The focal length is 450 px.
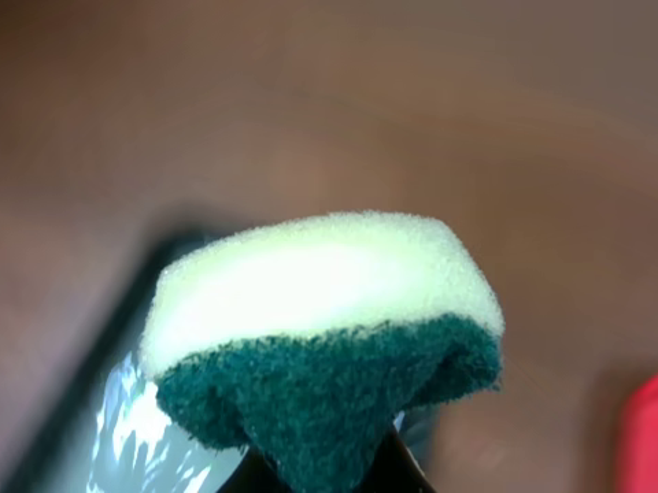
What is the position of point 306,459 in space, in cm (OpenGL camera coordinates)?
(-0.3, -3.0, -6.3)

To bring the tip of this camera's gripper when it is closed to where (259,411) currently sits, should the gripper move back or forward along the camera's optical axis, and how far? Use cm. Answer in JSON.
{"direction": "back", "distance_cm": 3.6}

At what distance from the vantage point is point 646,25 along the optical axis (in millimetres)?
429

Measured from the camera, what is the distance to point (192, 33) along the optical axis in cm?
40.2

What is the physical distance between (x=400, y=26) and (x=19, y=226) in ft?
1.22

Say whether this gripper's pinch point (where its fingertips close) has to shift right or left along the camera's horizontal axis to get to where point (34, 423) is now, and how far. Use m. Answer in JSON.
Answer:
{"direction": "left", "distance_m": 0.165}

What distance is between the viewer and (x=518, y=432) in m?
0.28

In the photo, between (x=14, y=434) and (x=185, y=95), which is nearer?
(x=14, y=434)

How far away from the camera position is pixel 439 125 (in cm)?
38.8

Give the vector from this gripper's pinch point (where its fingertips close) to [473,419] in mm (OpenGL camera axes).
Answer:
(92, -76, -185)

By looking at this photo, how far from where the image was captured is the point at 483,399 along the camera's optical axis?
287mm

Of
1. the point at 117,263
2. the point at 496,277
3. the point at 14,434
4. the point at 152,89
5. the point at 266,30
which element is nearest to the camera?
the point at 14,434

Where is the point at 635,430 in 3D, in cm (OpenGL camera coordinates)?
(20.1, -12.1, -28.7)

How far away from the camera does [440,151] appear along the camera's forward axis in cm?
37.5

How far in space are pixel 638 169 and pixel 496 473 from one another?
0.30 metres

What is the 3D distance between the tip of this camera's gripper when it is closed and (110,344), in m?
0.22

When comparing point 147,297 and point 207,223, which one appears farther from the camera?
point 207,223

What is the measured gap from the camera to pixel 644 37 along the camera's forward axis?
439 millimetres

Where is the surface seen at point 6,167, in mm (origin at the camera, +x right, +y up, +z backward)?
(-233, 57, -319)

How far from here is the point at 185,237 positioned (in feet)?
1.02

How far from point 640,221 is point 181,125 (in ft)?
1.27

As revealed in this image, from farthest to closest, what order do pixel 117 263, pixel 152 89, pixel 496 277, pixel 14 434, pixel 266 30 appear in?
1. pixel 266 30
2. pixel 152 89
3. pixel 496 277
4. pixel 117 263
5. pixel 14 434

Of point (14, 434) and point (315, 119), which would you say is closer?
point (14, 434)

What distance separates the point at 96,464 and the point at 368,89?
343 mm

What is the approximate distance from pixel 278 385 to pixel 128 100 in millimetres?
367

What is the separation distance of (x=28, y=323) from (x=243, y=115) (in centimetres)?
21.5

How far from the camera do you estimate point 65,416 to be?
0.25m
